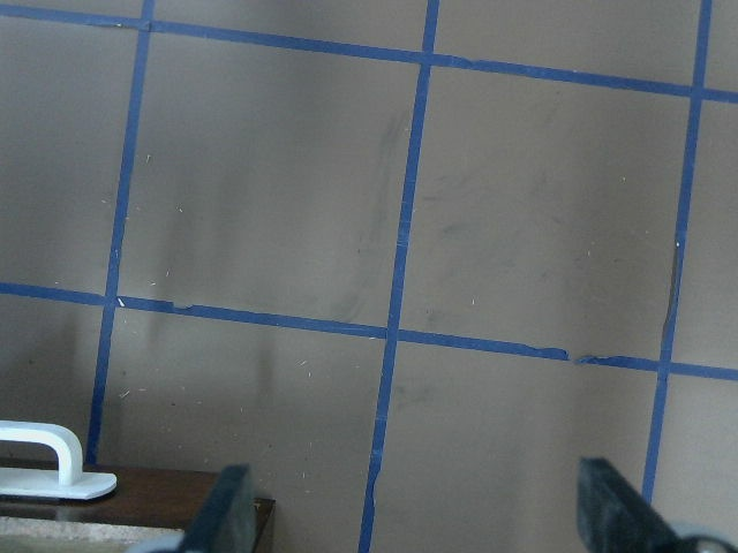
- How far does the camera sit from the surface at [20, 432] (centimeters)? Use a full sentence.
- The surface at [20, 432] appears at a camera distance of 33.4 centimeters.
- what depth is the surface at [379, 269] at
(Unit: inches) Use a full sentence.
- The depth of the surface at [379, 269] is 18.0 inches.
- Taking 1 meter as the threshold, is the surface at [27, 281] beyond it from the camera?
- No.
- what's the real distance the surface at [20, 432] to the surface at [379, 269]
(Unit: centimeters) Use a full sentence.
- In the real scene, the surface at [20, 432] and the surface at [379, 269] are separated by 28.0 centimeters, point to point.
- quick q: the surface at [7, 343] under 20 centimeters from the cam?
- No.
